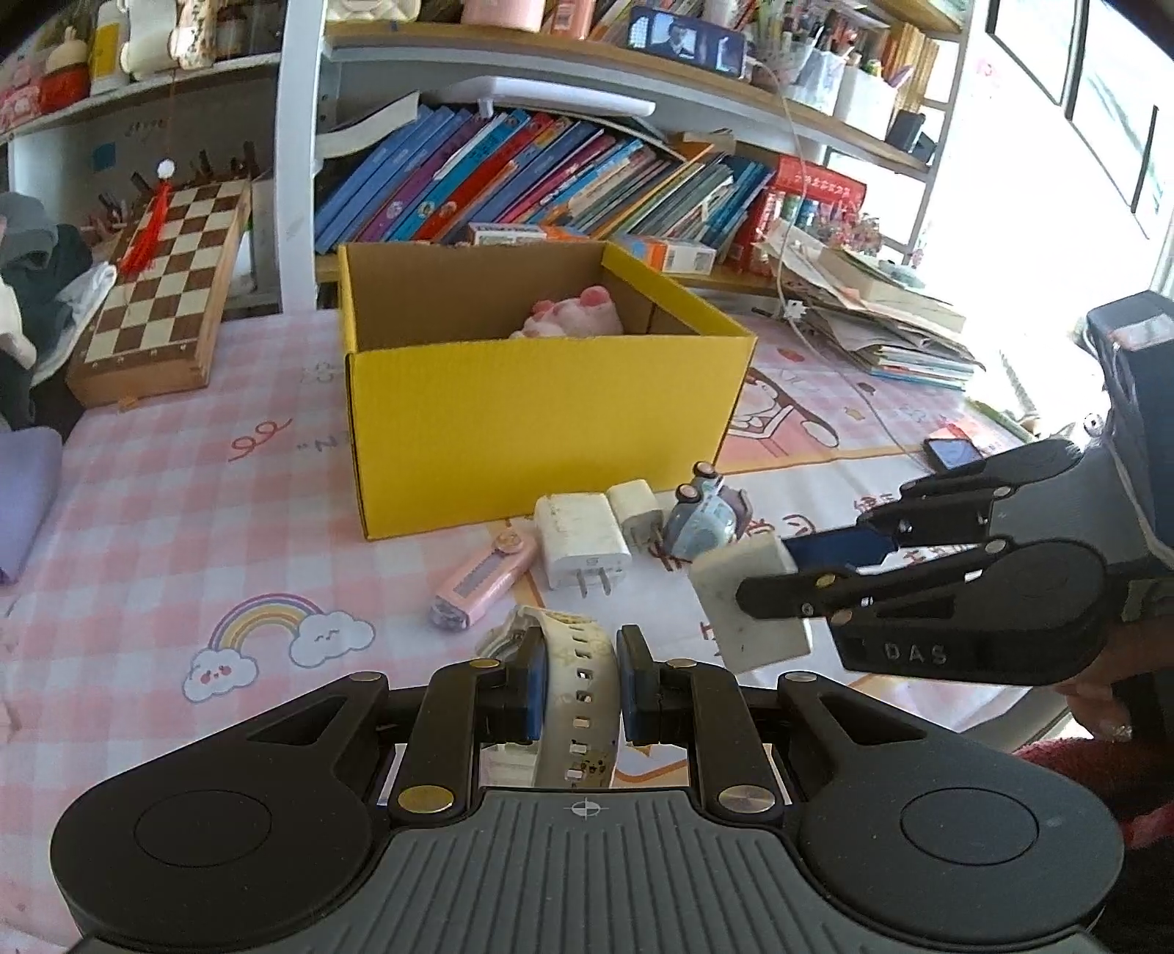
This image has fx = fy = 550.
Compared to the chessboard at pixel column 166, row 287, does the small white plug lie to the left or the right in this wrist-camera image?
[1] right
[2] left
1
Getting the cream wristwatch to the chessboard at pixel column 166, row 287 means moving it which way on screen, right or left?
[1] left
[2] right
1
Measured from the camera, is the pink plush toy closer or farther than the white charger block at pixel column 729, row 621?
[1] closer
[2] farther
2
